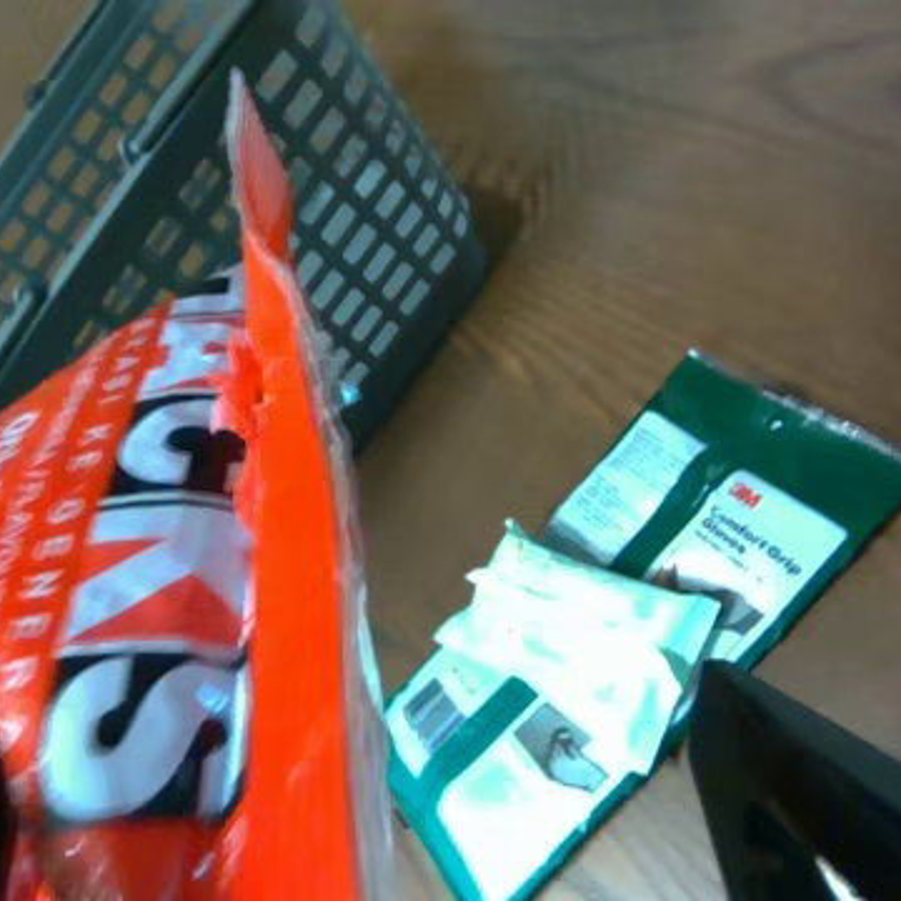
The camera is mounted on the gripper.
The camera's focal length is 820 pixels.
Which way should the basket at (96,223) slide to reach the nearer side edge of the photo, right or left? Left.
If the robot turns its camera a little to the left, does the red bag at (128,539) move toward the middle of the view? Yes.
